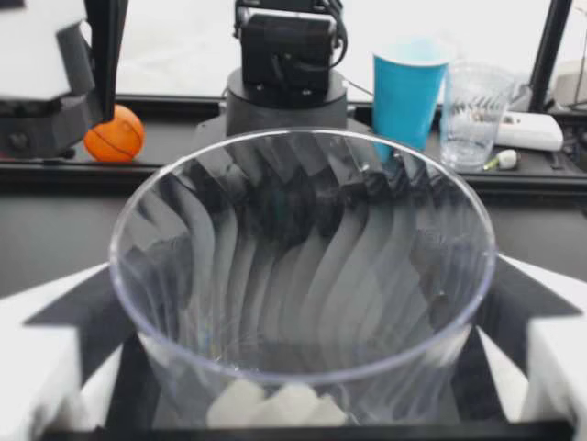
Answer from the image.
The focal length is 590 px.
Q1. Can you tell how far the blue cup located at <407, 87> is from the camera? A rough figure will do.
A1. 24 inches

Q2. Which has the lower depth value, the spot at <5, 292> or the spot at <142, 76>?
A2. the spot at <5, 292>

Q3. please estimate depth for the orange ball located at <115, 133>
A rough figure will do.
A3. 24 inches

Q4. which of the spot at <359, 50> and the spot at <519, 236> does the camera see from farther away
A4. the spot at <359, 50>

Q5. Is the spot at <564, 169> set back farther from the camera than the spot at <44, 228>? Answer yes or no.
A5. yes

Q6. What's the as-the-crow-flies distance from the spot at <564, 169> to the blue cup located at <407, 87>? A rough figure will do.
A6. 8 inches

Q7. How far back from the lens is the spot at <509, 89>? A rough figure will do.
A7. 24 inches

